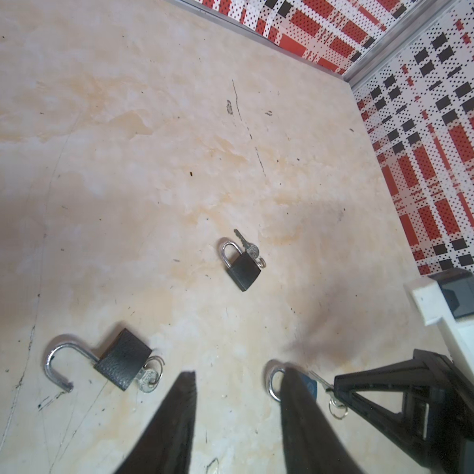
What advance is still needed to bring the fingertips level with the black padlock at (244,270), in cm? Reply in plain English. Around 17.8 cm to go.
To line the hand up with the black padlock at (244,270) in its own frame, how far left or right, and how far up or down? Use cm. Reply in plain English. Move the gripper 1.0 cm right and 7.3 cm down.
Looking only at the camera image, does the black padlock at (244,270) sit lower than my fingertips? No.
